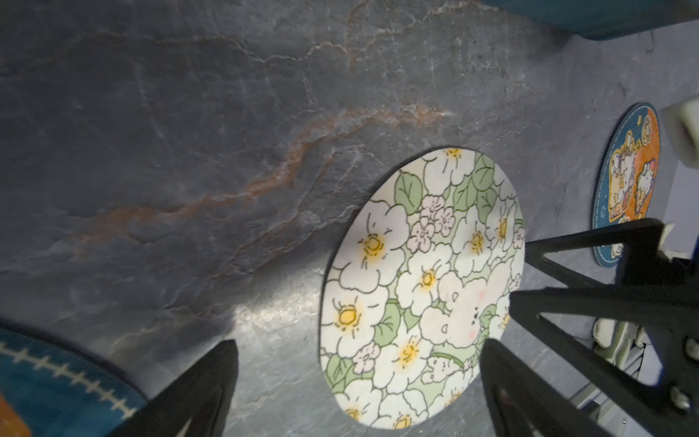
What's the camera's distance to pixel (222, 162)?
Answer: 3.7 inches
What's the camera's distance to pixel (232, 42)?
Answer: 3.5 inches
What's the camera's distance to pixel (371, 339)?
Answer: 5.7 inches
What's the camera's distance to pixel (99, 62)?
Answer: 3.0 inches
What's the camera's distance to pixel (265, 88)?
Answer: 3.8 inches
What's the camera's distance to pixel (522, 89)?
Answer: 6.6 inches
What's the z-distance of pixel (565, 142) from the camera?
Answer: 8.1 inches
